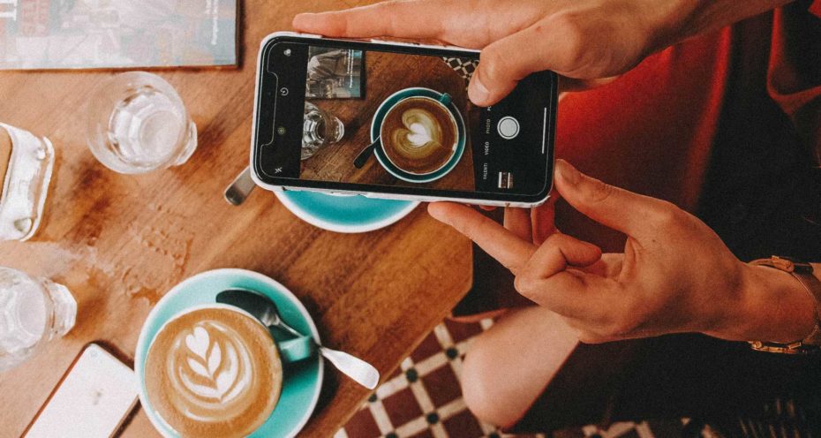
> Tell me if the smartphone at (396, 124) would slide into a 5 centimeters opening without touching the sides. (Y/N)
N
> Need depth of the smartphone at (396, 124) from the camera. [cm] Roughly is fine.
Seen from the camera, the smartphone at (396, 124) lies at a depth of 33 centimeters.
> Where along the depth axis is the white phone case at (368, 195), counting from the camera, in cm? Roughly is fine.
The distance from the camera to the white phone case at (368, 195) is 33 centimeters.
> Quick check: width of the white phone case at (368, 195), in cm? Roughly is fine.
Width-wise, the white phone case at (368, 195) comes in at 9 centimeters.
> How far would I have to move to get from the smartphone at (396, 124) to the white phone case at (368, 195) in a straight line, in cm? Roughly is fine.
The estimated distance from the white phone case at (368, 195) to the smartphone at (396, 124) is 4 centimeters.
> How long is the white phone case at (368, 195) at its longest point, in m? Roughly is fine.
Measured end to end, the white phone case at (368, 195) is approximately 0.16 meters.
